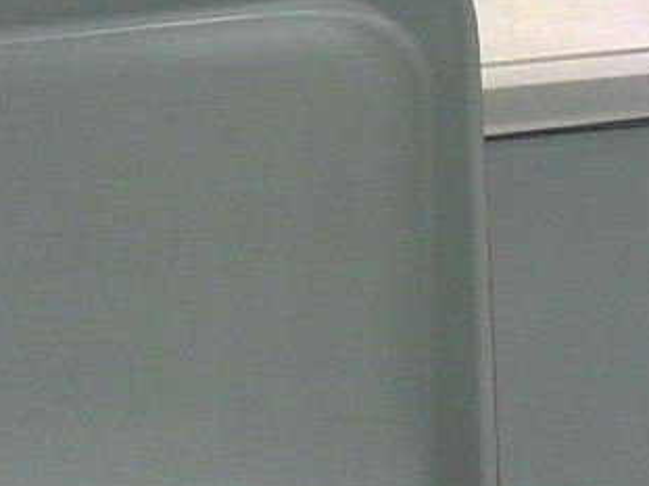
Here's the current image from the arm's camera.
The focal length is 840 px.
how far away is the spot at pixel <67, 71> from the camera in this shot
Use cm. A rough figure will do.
Around 16cm.
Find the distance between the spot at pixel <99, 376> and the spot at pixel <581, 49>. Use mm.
1034mm
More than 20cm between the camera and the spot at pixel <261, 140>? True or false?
false
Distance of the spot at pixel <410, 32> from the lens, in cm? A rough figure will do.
14cm or so.
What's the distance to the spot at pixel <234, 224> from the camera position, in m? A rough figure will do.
Looks like 0.13m.
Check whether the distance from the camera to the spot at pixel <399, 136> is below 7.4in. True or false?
true
